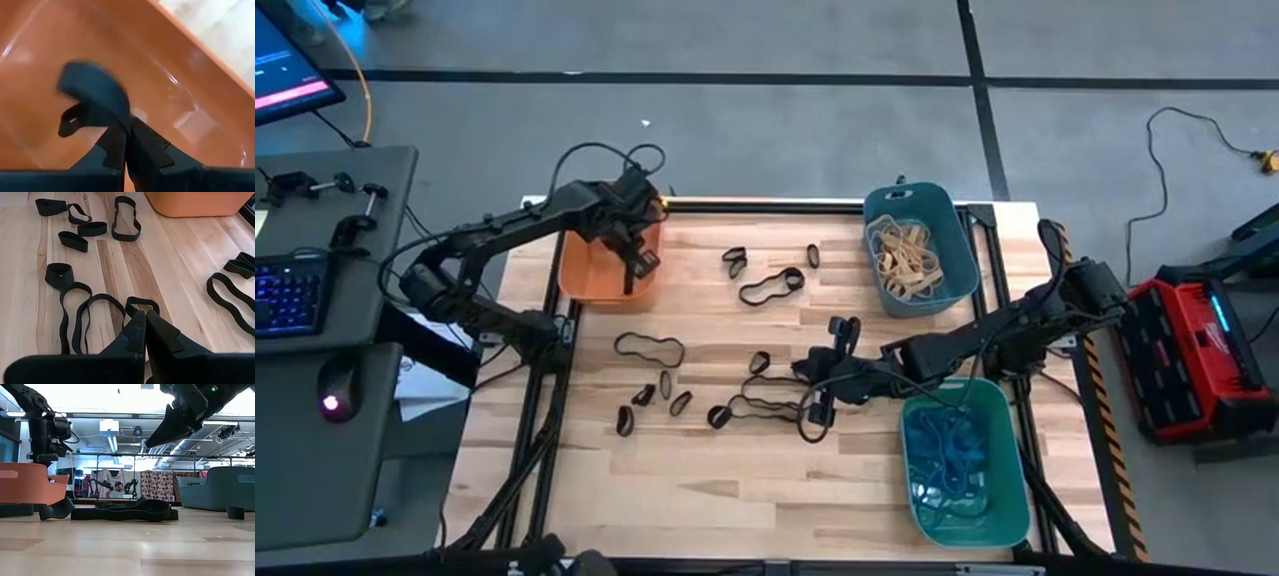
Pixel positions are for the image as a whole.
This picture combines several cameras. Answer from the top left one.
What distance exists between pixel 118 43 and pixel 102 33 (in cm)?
1.6

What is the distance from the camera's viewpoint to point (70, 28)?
17.5cm

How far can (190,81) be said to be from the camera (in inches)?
6.92

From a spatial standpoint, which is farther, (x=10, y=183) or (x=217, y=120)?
(x=217, y=120)

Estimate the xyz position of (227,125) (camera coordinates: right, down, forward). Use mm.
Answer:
(81, 24, 180)

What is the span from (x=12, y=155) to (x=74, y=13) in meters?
0.140

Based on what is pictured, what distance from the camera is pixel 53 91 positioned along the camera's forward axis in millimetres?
188

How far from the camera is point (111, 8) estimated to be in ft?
0.544

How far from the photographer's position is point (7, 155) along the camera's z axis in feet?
0.598

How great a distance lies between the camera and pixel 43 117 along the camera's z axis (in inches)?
7.61

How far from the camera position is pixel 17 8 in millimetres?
166

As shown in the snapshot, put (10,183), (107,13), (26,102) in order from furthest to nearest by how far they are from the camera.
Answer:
(26,102) > (107,13) > (10,183)

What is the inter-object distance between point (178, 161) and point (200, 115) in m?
0.125

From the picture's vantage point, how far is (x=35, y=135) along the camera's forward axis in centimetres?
19.7

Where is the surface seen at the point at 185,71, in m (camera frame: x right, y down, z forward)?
(0.046, -0.020, 0.174)

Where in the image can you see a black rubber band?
(93, 89)

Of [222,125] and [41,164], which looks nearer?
[222,125]

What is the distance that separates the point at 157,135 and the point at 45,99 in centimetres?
13.8
